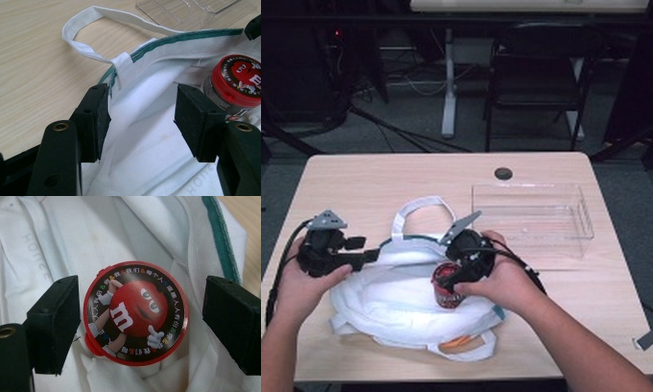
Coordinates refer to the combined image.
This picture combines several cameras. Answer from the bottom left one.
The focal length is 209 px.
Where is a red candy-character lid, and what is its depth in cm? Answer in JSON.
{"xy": [135, 313], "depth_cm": 12.3}
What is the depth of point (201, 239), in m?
0.145
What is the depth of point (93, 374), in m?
0.162
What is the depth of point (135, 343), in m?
0.119
